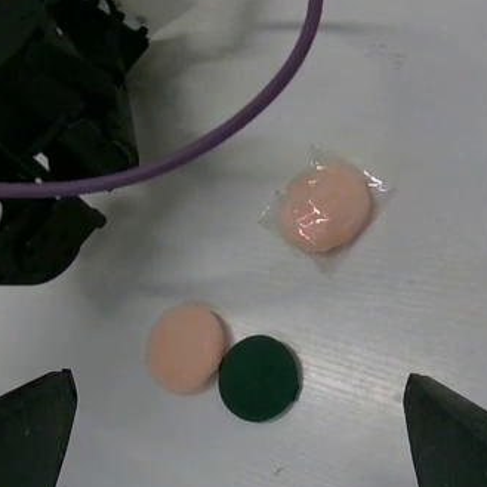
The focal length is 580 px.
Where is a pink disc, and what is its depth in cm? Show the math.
Pixel: (326, 203)
Edges: (280, 207), (370, 207)
Apparent span = 370 − 280 = 90 px
Physical span ≈ 5.8 cm
Depth = focal length × physical span / apparent span = 580 × 5.8 / 90 = 37.4 cm
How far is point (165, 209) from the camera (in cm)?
42.1
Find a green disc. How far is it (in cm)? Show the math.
Pixel: (261, 381)
Edges: (259, 336), (259, 421)
Apparent span = 421 − 336 = 85 px
Physical span ≈ 5.1 cm
Depth = focal length × physical span / apparent span = 580 × 5.1 / 85 = 34.8 cm
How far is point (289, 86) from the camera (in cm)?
40.2
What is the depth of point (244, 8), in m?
0.437
